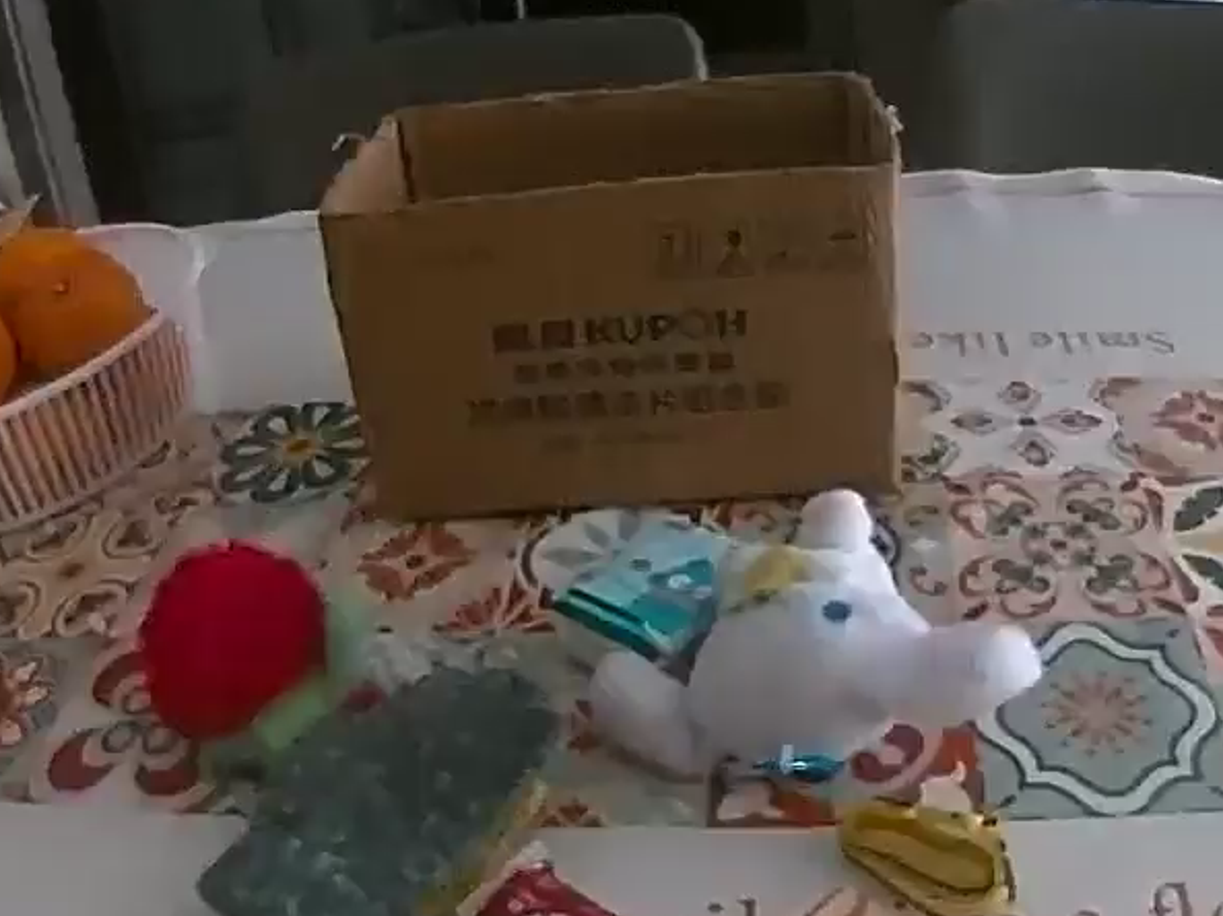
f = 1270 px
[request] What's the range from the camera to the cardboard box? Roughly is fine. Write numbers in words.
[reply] Fifty centimetres
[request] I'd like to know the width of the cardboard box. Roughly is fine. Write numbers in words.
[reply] Twenty-three centimetres
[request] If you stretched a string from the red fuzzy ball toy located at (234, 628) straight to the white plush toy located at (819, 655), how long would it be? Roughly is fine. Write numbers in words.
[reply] Twenty-one centimetres
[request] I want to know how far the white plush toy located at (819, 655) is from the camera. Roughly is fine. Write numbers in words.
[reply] Forty centimetres
